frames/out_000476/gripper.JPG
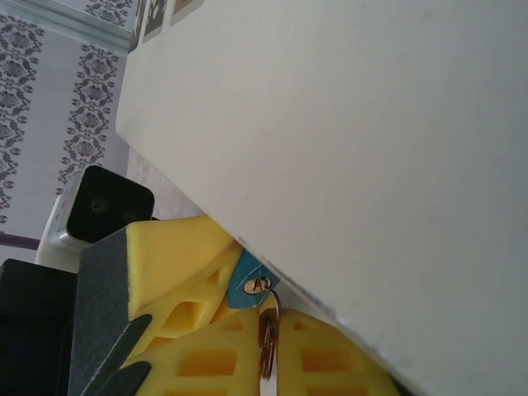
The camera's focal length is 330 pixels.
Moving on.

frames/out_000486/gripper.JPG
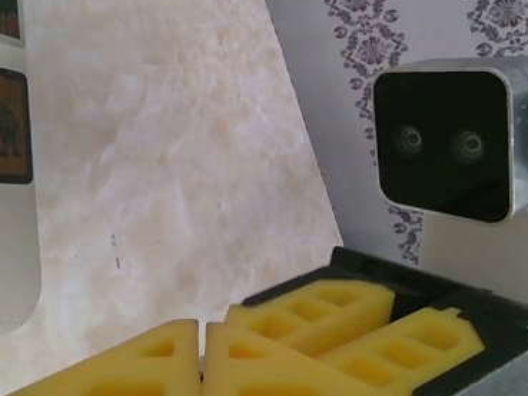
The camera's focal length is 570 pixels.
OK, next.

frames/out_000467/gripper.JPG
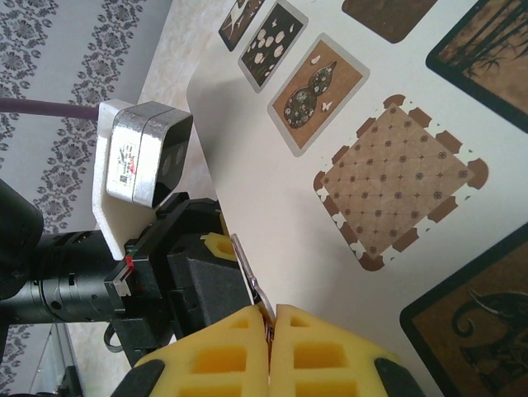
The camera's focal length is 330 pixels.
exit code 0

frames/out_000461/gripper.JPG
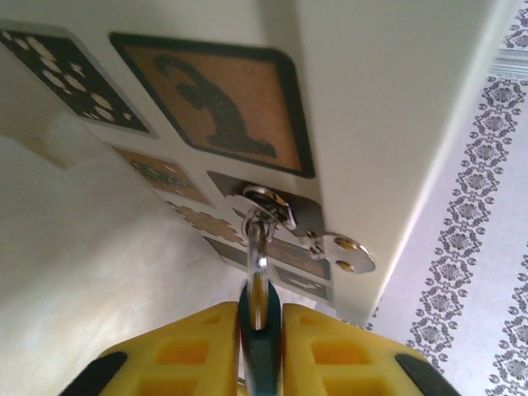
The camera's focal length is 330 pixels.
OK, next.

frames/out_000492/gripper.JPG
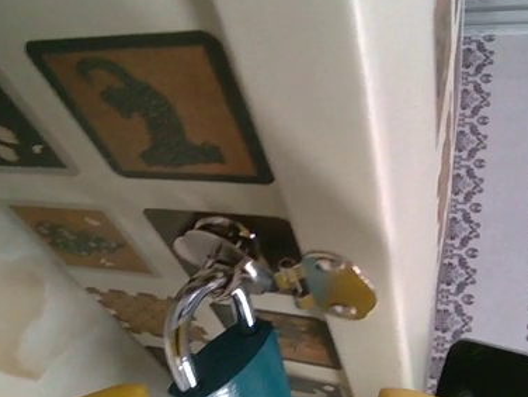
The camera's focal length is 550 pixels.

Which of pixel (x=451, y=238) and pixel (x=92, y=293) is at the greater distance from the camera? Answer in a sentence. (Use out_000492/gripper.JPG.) Of pixel (x=451, y=238) and pixel (x=92, y=293), the more remote from the camera is pixel (x=451, y=238).
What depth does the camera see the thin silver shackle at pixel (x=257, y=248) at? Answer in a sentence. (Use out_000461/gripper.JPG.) The camera depth at the thin silver shackle at pixel (x=257, y=248) is 74 mm.
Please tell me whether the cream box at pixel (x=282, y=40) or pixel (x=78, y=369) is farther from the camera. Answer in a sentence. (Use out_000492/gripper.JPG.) Of the two, the cream box at pixel (x=282, y=40) and pixel (x=78, y=369), the farther is pixel (x=78, y=369).
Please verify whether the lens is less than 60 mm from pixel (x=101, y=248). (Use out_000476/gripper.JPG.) no
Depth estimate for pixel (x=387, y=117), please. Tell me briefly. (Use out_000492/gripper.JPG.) The distance from the camera to pixel (x=387, y=117) is 77 mm.
